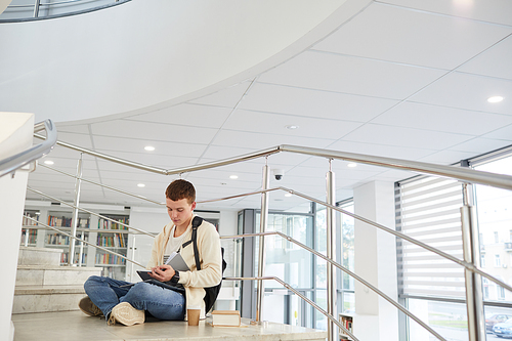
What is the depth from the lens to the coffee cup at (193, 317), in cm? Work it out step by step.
Edge pixels: (193, 308), (193, 325)
Real size parallel to the image plane ≈ 7.7 cm
Size in pixels = 325 - 308 = 17 px
Focal length ≈ 430 px
Depth = focal length * real size / size in pixels = 430 * 7.7 / 17 = 194.8 cm
